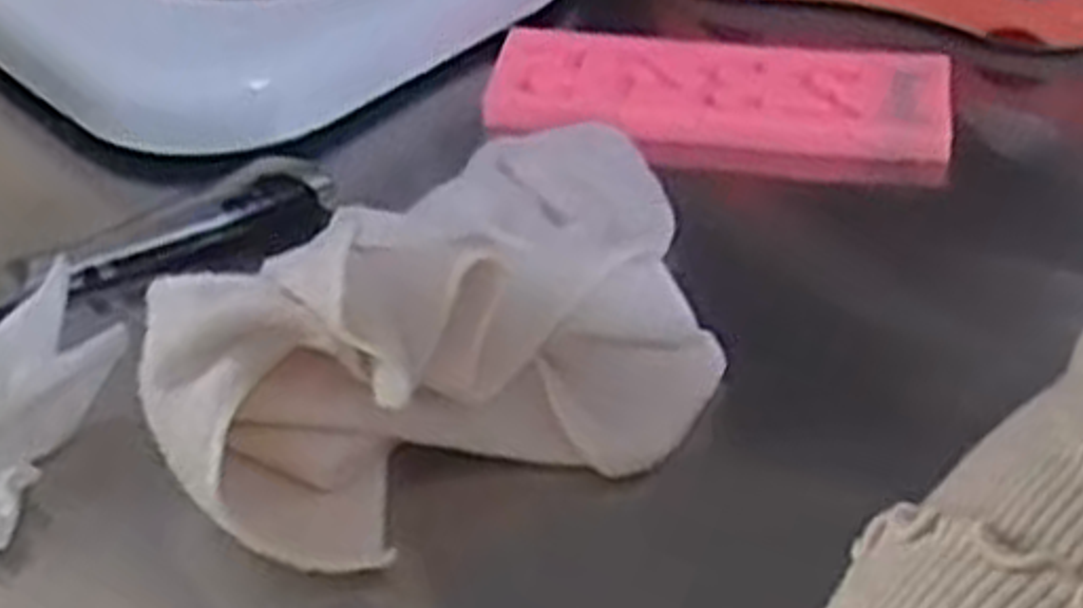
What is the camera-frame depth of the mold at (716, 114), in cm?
59.0
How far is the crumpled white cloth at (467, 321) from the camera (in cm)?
47.9
